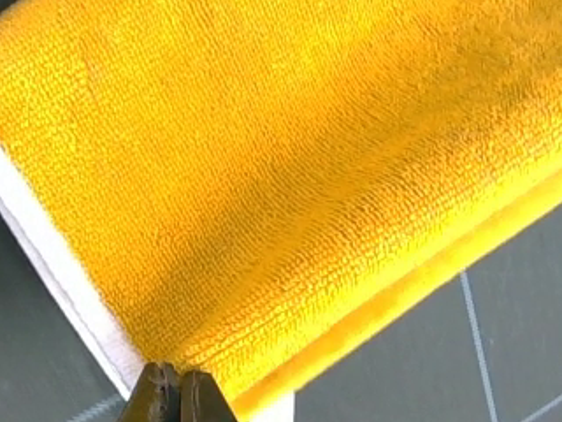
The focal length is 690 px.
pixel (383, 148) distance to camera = 19 cm
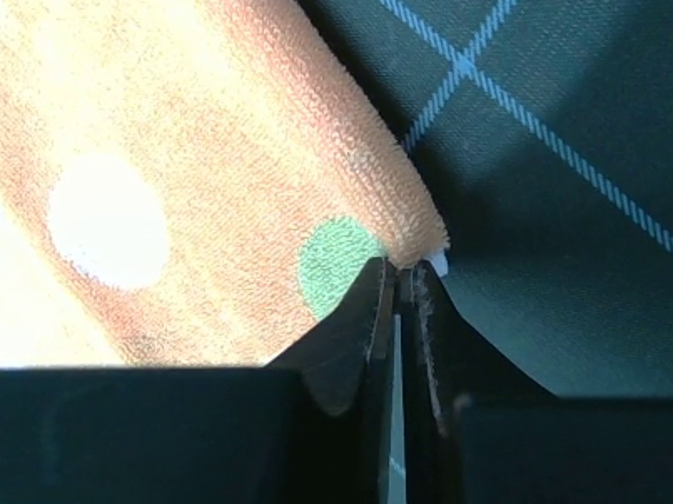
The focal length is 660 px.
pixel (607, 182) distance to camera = 12 cm
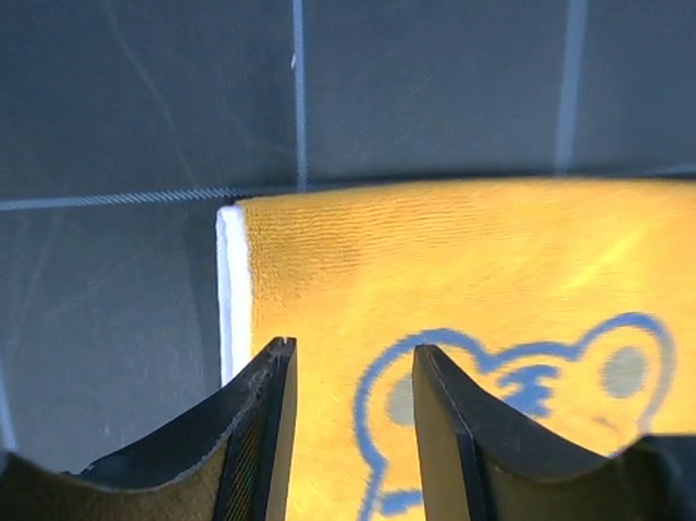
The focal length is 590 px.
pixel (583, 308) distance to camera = 24 cm
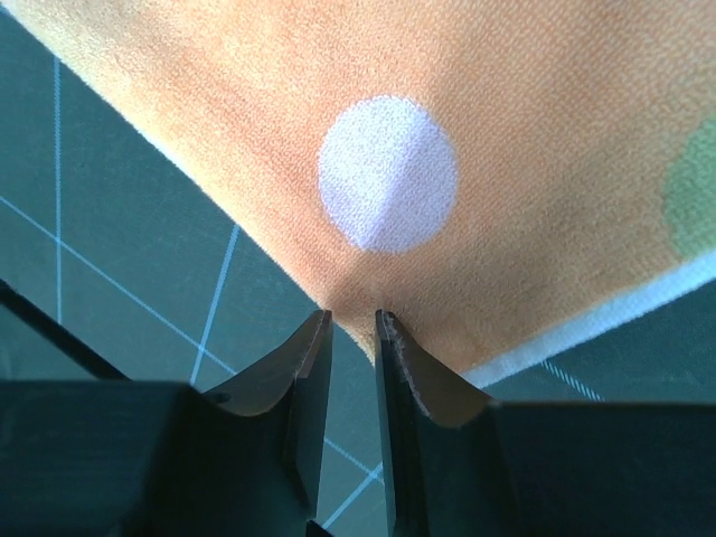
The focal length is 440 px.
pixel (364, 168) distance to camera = 13 cm
